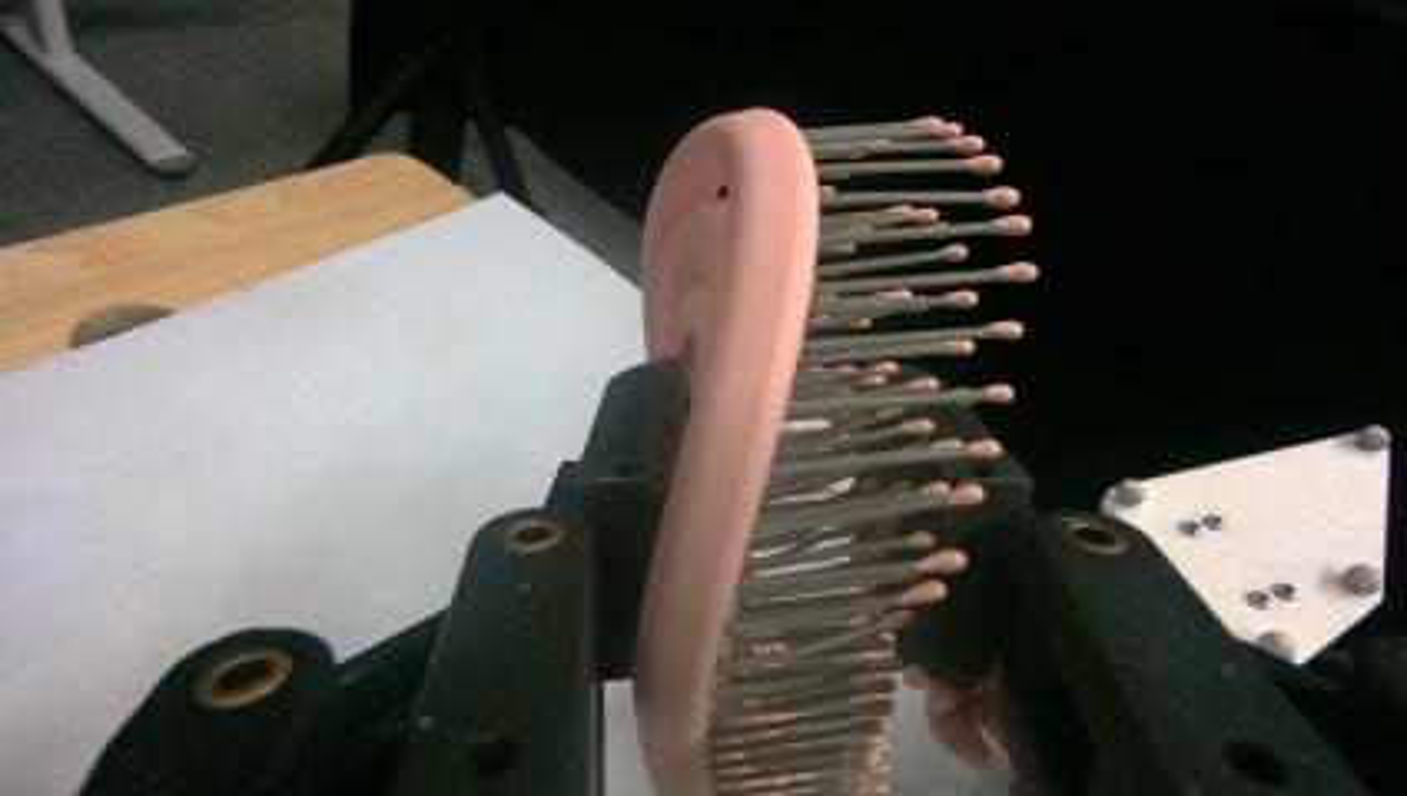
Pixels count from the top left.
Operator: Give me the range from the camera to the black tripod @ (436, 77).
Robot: 1336 millimetres
